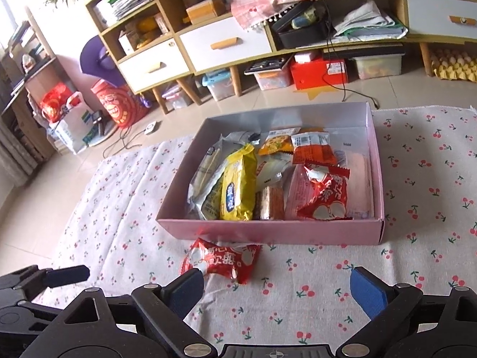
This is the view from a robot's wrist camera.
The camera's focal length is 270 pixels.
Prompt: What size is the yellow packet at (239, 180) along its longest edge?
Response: approx. 8.0 cm

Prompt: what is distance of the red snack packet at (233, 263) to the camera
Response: approx. 26.6 cm

